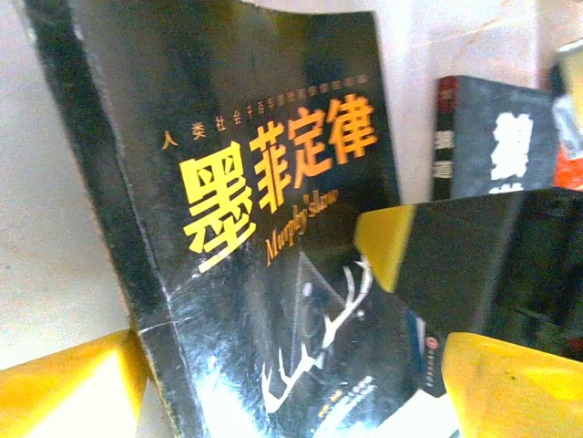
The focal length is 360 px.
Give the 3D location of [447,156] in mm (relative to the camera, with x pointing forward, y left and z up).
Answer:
(223, -97, 39)

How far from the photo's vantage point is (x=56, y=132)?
0.10 meters

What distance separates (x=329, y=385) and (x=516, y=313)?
90 millimetres

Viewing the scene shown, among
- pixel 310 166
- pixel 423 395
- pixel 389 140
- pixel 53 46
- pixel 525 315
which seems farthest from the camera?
pixel 423 395

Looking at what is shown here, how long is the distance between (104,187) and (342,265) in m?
0.11

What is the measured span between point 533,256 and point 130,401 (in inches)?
4.96

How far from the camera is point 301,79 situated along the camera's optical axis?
138 millimetres

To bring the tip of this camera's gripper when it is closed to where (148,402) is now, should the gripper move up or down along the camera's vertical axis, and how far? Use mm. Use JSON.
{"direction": "down", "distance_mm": 34}

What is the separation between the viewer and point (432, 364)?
0.24 m

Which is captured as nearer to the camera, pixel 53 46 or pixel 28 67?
pixel 53 46

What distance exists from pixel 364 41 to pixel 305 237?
0.09 metres

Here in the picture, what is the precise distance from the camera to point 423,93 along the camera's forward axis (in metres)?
0.21

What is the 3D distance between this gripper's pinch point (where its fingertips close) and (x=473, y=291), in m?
0.07

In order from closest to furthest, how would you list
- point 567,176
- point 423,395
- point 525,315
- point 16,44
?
point 16,44 < point 525,315 < point 423,395 < point 567,176

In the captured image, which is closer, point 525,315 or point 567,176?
point 525,315

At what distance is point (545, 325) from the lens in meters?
0.12

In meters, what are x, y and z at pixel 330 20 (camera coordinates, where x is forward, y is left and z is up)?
(0.145, -0.016, 0.080)

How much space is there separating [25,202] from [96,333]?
48 mm

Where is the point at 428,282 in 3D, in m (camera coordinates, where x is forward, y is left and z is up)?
(0.130, -0.050, -0.023)

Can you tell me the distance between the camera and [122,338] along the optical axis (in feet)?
0.28

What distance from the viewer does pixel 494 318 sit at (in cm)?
12.2

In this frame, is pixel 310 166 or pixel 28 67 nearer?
pixel 28 67

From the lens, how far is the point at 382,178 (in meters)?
0.17

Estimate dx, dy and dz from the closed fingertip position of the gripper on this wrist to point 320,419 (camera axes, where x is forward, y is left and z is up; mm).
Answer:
(73, -12, -59)

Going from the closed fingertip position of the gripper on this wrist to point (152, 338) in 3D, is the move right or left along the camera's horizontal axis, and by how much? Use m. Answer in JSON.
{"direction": "left", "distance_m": 0.035}

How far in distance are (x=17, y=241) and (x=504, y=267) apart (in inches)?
5.99

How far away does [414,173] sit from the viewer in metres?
0.22
